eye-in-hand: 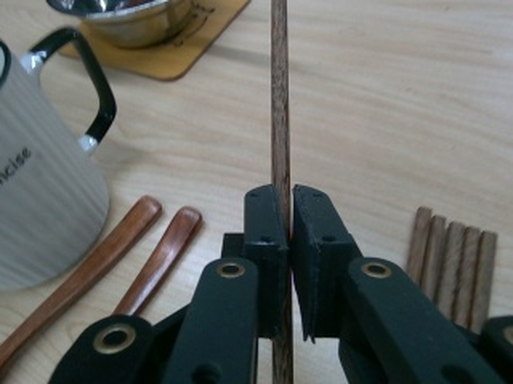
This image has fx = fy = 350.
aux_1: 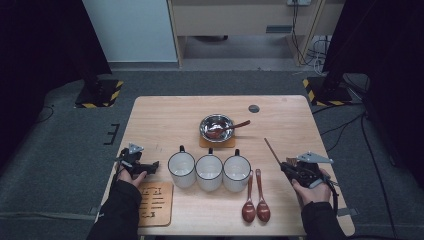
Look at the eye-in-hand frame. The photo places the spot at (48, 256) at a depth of 17 centimeters.
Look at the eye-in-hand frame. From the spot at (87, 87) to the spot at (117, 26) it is 6 centimeters.
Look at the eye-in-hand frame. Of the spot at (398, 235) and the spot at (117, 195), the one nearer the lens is the spot at (398, 235).
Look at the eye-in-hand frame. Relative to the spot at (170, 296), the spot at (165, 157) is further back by 5 centimeters.
